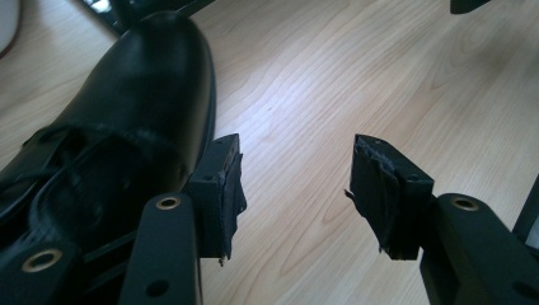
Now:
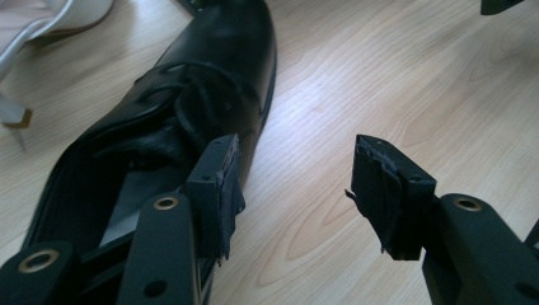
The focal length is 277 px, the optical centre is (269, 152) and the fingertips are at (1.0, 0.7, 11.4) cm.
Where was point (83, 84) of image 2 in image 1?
out of view
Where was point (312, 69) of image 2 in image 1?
[260, 91]
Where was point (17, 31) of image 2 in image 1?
out of view
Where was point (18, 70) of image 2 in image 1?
out of view
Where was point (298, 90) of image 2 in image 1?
[245, 118]
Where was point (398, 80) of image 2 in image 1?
[357, 95]
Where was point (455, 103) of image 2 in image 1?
[418, 115]
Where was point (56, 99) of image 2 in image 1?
out of view
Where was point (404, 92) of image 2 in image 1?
[364, 107]
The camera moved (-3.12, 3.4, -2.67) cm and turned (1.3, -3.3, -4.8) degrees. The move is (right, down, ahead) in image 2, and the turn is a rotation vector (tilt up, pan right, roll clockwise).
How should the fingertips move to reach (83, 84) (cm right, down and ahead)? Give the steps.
Match in image 1: out of view, so can't triangulate
Depth by eye ~ 22.8 cm
Right of the camera ~ -15.5 cm
Down from the camera ~ -5.7 cm
From the fingertips = (right, down, depth) - fingertips = (-15.5, -5.7, 22.8) - (1.0, 0.7, 11.4) = (-16.5, -6.4, 11.4) cm
If I closed now, would that point be between the fingertips? no
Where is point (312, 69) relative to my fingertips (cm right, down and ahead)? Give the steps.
Match in image 1: (260, 91)
Lens distortion: small
Without the rotation = (260, 91) rotated by (-1.3, 3.3, 4.8) degrees = (281, 98)
Parallax in x = 281 - 312 = -31 px
Pixels from centre = 281 - 269 = 12 px
Depth = (focal length * move right - pixels from centre * move ahead) / parallax = (277 * (-3.12) - 12 * (-2.67)) / (-31) = (-864.24 - (-32.04)) / (-31) = -832.2 / (-31) = 26.8 cm
Right of the camera = (x - centre x) * depth / focal length = (312 - 269) * 26.8 / 277 = 4.2 cm
Down from the camera = (y - centre y) * depth / focal length = (69 - 152) * 26.8 / 277 = -8.0 cm
From the fingertips = (right, down, depth) - fingertips = (4.2, -8.0, 26.8) - (1.0, 0.7, 11.4) = (3.2, -8.7, 15.4) cm
If I closed now, would that point be between the fingertips? no
